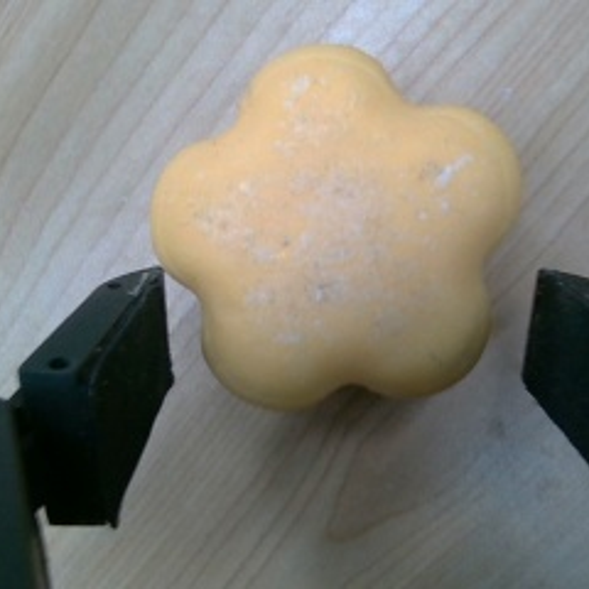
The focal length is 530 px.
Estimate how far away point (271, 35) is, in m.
0.114
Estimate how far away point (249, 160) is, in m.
0.072
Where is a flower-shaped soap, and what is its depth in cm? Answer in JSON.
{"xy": [332, 214], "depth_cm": 7.1}
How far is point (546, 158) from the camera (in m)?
0.110
